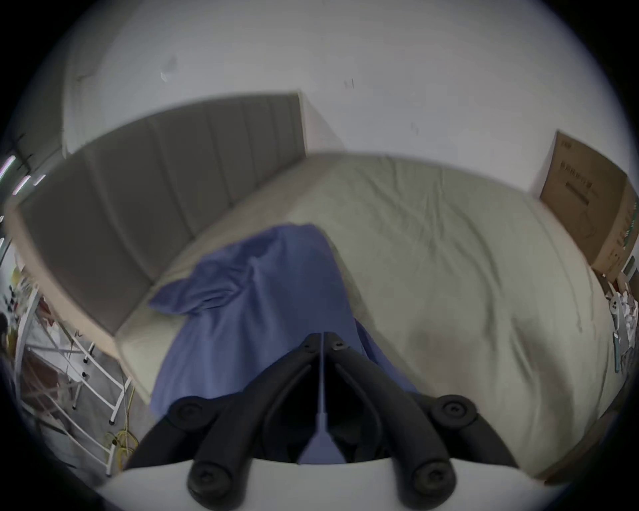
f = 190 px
### Please compute the straight-line distance between the surface at [291, 117] and the surface at [232, 169].
1: 441 mm 2: 679 mm
1

### Please compute the straight-line distance between the surface at [158, 197] and the surface at [344, 279].
1: 1792 mm 2: 405 mm 3: 852 mm
2

### Please compute the straight-line distance between the surface at [314, 161] and the surface at [435, 191].
1: 832 mm 2: 516 mm
2

### Depth to the surface at [266, 320], please.
1: 240 mm 2: 468 mm
1

### The surface at [291, 117] vs the surface at [158, 197], which is nearer the lens?
1: the surface at [158, 197] 2: the surface at [291, 117]
1

### Which one is more distant from the lens: the surface at [232, 169] or the surface at [314, 161]?
1: the surface at [314, 161] 2: the surface at [232, 169]
1

